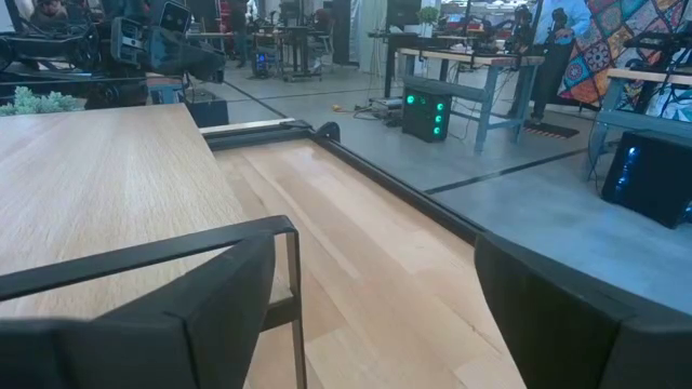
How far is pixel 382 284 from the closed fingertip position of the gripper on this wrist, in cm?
26.5

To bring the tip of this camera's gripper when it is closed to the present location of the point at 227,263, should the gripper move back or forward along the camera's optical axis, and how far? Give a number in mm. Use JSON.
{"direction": "back", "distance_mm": 27}

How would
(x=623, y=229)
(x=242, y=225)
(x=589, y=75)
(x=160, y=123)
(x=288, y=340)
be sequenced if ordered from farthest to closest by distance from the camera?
(x=589, y=75), (x=623, y=229), (x=160, y=123), (x=288, y=340), (x=242, y=225)

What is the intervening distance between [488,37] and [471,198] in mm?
2023

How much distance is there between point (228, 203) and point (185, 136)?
0.497 ft

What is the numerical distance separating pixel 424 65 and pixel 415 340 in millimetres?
4486

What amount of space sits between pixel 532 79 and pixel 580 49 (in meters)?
2.95

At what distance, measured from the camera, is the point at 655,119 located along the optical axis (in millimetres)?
2576

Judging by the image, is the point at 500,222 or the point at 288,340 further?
the point at 500,222

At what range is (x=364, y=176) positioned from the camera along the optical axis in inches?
24.26

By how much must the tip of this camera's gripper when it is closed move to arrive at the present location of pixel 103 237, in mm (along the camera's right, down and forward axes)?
(-131, 3, 63)

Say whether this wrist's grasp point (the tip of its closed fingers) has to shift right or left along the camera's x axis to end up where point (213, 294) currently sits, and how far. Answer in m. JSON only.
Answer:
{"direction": "left", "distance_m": 0.036}

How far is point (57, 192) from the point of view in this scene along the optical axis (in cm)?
21.5

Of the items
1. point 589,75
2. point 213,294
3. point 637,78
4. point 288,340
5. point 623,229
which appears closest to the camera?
point 213,294

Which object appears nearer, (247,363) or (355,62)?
(247,363)

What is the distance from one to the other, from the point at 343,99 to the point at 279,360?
523.4cm

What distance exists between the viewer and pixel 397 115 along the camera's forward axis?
449.7cm

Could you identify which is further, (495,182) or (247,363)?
(495,182)

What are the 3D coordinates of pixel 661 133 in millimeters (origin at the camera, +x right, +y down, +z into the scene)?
(2226, -431, 2443)

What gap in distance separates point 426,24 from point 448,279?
436.3 centimetres

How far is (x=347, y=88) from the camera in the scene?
5901mm

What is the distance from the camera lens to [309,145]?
2.502ft

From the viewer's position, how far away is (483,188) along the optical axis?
8.660 feet

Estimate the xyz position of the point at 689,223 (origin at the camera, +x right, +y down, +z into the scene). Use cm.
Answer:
(214.3, 17.7, 216.3)

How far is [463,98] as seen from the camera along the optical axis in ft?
11.77

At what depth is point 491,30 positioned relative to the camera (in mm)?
3514

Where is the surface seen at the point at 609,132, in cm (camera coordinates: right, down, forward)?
(223.6, -52.8, 293.6)
